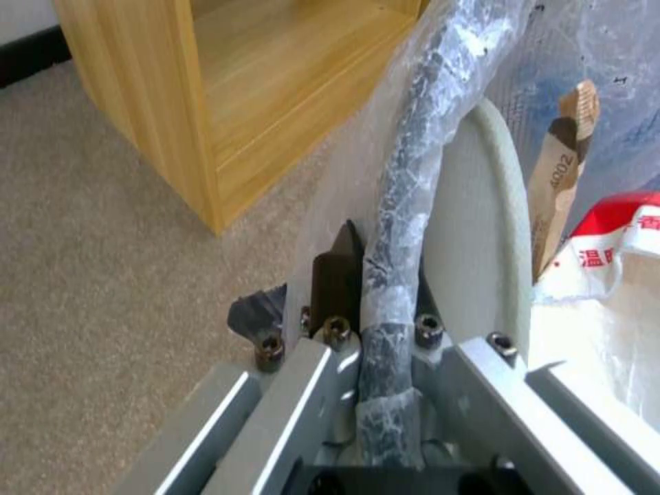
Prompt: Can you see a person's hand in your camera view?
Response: No, there is no person's hand in view.

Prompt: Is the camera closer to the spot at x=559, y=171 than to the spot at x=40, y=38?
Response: yes

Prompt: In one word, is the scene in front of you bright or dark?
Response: Bright

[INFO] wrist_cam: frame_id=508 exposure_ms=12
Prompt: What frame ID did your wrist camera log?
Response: The logged frame ID is 508.

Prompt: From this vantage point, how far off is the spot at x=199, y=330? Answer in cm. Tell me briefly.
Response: Roughly 44.1 centimetres.

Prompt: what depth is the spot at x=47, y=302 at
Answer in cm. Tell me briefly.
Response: About 43.5 centimetres from the camera.

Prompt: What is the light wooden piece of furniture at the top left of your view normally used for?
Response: It is normally used for storing or displaying things.

